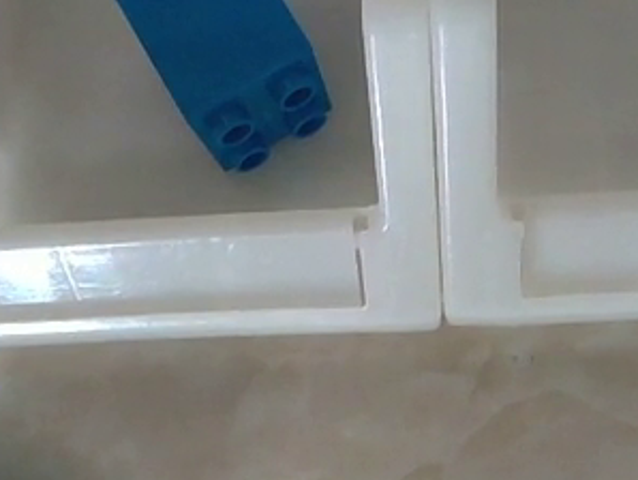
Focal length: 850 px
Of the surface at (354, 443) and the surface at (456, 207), the surface at (354, 443) is lower.
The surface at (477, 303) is 3.5 cm above the tabletop.
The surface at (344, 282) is 3.7 cm above the tabletop.
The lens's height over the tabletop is 20.1 cm.
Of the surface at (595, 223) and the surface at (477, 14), the surface at (595, 223) is lower.
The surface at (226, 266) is 4.1 cm above the tabletop.
